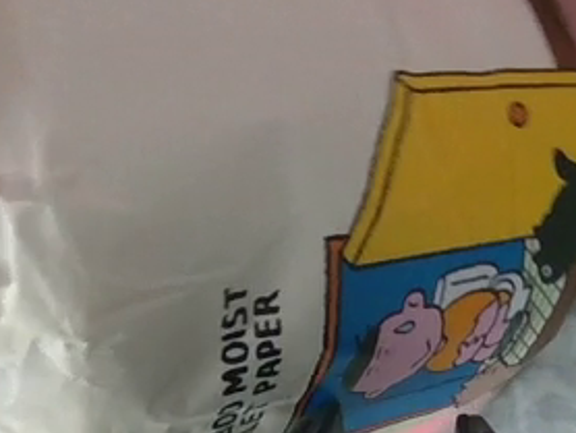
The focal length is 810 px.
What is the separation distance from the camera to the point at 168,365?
0.413ft

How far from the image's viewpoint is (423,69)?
150mm

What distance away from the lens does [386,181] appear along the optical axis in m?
0.143

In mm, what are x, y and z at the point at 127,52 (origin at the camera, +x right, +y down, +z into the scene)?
(-22, -23, 124)

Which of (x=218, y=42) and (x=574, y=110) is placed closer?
(x=218, y=42)

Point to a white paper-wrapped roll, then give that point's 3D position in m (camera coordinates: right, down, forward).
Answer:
(81, 179), at (-0.027, -0.005, 0.117)

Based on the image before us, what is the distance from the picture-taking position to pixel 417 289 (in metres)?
0.149

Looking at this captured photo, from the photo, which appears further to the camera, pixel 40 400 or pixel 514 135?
pixel 514 135

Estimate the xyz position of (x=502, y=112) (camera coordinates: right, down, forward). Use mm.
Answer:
(41, -20, 155)

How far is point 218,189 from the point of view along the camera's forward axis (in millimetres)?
126

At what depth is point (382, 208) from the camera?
0.469 feet

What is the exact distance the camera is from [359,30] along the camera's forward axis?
147 millimetres

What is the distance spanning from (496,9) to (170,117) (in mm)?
75

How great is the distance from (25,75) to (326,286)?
55 mm

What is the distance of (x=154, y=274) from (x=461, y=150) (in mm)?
62

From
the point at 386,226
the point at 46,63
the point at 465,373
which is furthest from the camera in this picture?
the point at 465,373

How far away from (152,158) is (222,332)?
29mm

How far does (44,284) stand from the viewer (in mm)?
116
